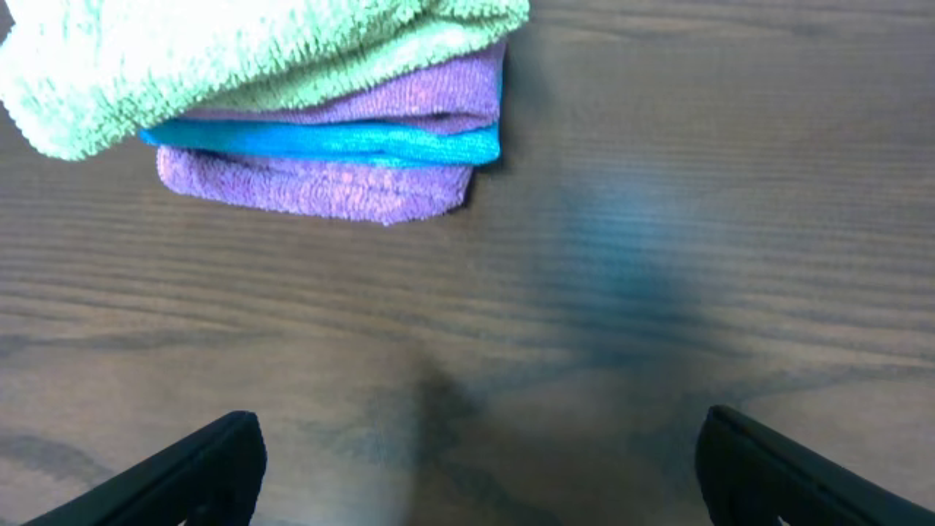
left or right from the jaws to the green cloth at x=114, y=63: Left.
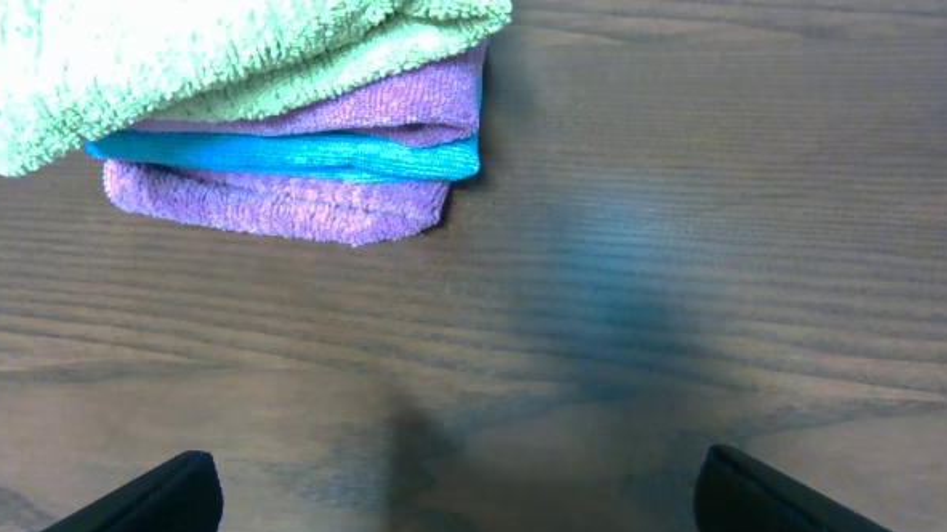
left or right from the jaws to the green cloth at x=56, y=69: Left.
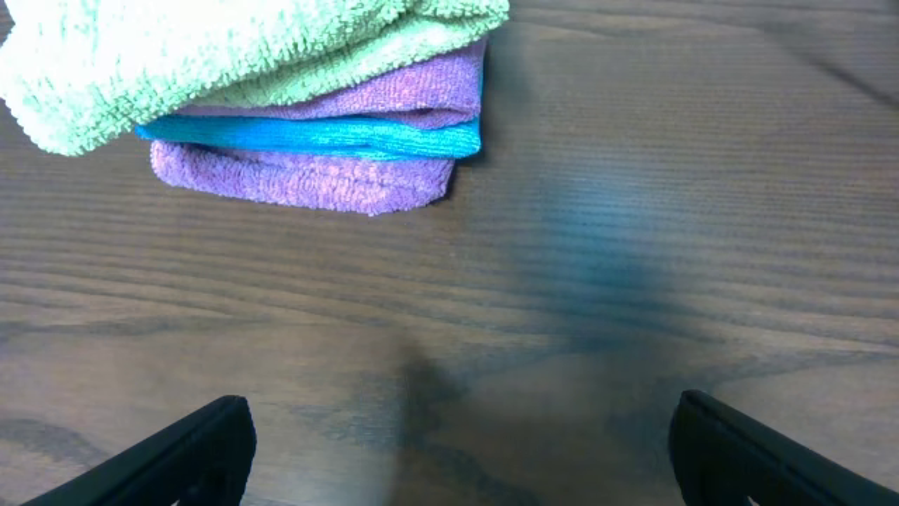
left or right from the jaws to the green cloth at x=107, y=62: Left.
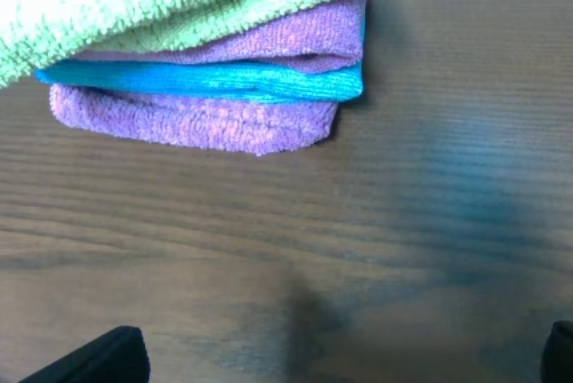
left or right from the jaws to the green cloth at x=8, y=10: Left.
